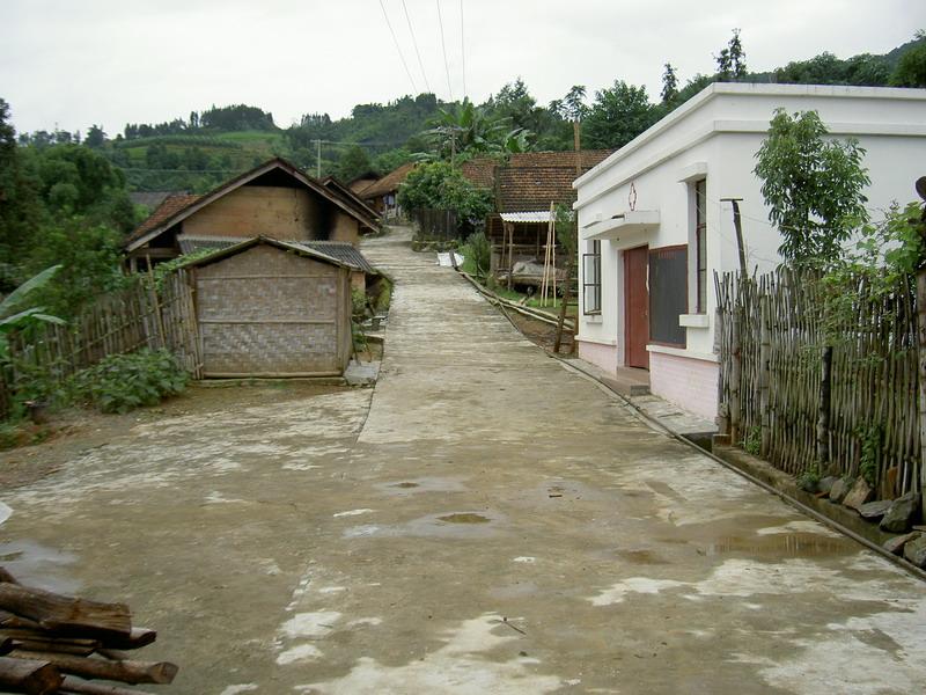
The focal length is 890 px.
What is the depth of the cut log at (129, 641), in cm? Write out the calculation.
Opposite edges: (107, 647), (156, 631)
Actual size ≈ 20.5 cm
Apparent size = √((156 − 107)² + (647 − 631)²) = 52 px
Depth = focal length × actual size / apparent size = 890 × 20.5 / 52 = 350.9 cm
